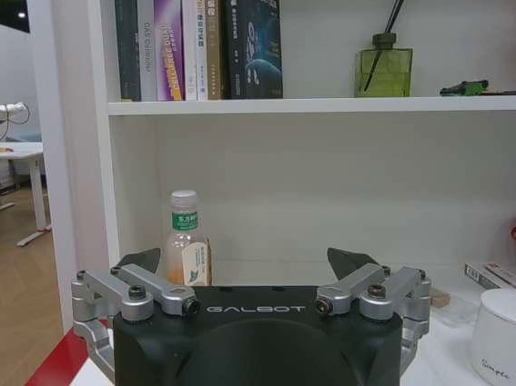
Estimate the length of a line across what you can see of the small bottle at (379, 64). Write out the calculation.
Real size: about 9.5 cm
Edges: (357, 64), (411, 64)
Apparent size = 411 - 357 = 54 px
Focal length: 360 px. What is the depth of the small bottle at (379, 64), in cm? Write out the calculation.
Depth = focal length * real size / apparent size = 360 * 9.5 / 54 = 63.3 cm
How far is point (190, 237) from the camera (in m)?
0.56
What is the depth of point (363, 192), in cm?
73.7
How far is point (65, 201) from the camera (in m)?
0.80
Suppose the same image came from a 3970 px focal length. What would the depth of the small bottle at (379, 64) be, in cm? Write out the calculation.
Depth = focal length * real size / apparent size = 3970 * 9.5 / 54 = 698.4 cm
